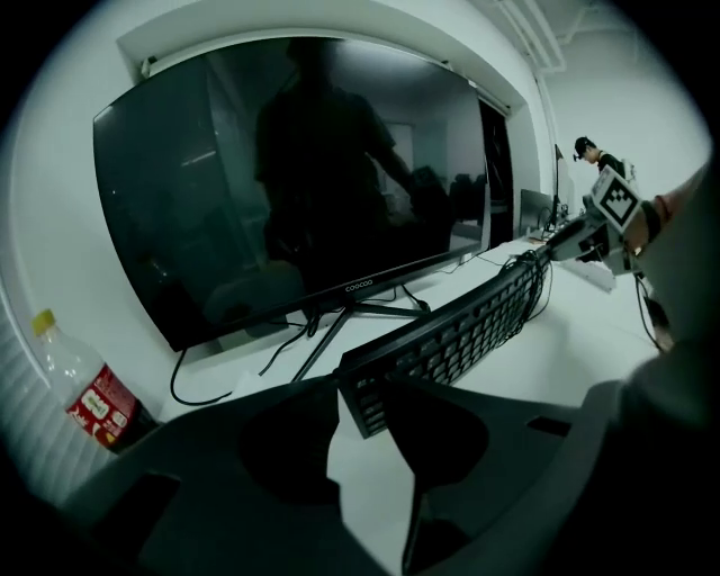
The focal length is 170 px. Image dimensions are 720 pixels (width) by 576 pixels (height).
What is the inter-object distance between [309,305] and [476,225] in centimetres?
36.1

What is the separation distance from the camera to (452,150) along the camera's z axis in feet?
0.702

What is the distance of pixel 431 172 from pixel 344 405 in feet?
1.166

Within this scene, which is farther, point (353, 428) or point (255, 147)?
point (353, 428)

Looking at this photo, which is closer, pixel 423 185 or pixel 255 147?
pixel 255 147

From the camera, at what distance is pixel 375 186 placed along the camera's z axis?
0.202m

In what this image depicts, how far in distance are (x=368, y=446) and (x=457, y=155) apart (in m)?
0.433

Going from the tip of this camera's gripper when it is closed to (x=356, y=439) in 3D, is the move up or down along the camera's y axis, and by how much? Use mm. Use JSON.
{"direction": "down", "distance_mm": 117}

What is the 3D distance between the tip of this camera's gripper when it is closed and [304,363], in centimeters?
18.5

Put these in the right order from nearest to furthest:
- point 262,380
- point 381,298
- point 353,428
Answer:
1. point 353,428
2. point 262,380
3. point 381,298

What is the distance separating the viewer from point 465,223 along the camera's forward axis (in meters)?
0.290

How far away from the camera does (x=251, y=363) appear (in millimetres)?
284

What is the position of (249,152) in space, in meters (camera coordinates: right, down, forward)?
(-0.117, -0.145, 0.133)

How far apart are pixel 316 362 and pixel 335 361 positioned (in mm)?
33

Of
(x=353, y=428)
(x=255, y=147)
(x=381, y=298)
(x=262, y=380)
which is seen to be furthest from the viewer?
(x=381, y=298)

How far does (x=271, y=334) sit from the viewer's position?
0.350 meters

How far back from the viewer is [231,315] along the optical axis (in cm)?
19.9

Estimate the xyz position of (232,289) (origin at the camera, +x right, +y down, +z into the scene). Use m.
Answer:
(-0.161, 0.001, 0.187)

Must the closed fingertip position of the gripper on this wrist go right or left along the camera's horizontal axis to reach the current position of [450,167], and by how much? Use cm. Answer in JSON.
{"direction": "right", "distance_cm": 14.3}

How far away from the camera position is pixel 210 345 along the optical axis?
310 millimetres

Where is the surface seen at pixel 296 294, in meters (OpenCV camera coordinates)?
(-0.086, 0.007, 0.224)

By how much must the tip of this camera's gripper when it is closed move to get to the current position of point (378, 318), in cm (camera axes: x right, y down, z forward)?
(3.2, 0.9, 23.8)

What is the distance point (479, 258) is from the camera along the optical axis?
1.733 feet

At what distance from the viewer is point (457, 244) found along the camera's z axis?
30.4 cm

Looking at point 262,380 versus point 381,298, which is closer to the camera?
point 262,380

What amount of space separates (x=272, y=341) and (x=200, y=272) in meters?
0.219

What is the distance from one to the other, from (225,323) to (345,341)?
199 mm
